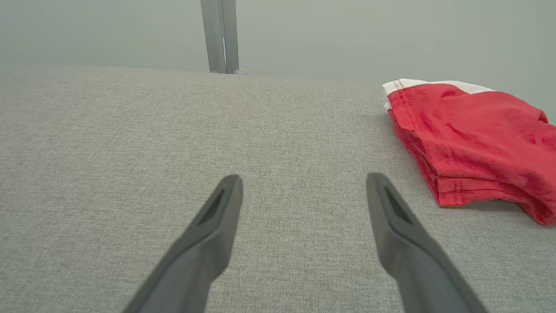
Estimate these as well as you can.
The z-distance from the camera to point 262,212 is 0.231m.
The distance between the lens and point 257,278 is 0.193m.
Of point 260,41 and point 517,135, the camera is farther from point 260,41.
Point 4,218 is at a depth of 0.217m.
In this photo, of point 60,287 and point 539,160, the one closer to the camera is point 60,287.
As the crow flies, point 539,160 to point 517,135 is 0.036m.
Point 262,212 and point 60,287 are 0.131m apart.
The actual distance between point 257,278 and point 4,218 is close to 0.182m.
